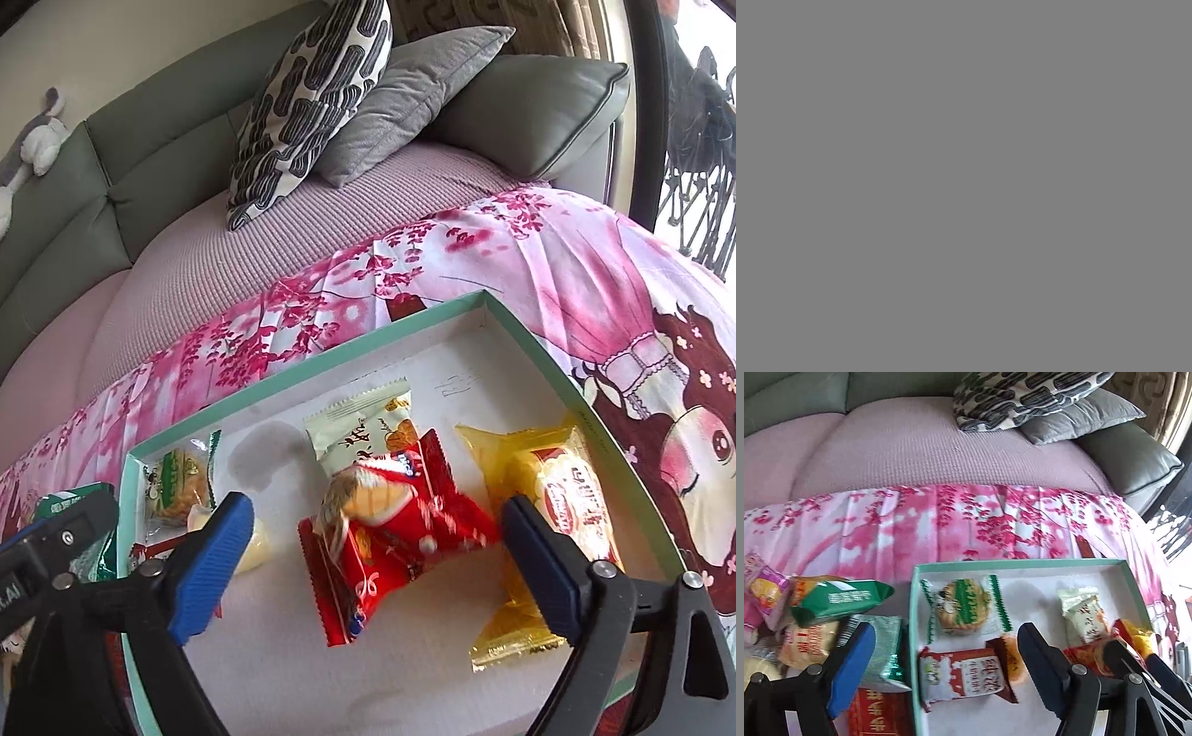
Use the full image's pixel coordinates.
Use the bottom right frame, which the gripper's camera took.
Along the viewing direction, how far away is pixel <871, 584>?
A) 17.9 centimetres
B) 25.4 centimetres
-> A) 17.9 centimetres
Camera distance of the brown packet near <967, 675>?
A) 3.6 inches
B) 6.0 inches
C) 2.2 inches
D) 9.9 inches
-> B) 6.0 inches
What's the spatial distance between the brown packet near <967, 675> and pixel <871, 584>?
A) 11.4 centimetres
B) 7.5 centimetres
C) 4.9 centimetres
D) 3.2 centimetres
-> A) 11.4 centimetres
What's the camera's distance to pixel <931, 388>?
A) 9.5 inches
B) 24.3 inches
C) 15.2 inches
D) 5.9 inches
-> B) 24.3 inches
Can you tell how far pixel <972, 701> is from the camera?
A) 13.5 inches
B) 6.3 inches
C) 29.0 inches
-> B) 6.3 inches
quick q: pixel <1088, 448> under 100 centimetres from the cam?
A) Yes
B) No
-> A) Yes
